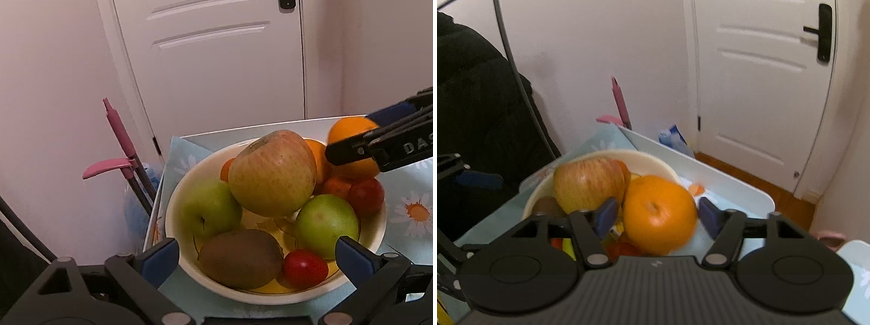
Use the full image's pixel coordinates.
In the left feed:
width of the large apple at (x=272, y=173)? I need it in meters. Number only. 0.067
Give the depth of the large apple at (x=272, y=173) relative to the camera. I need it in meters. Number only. 0.189
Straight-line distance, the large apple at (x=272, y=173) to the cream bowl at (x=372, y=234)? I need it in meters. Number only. 0.095
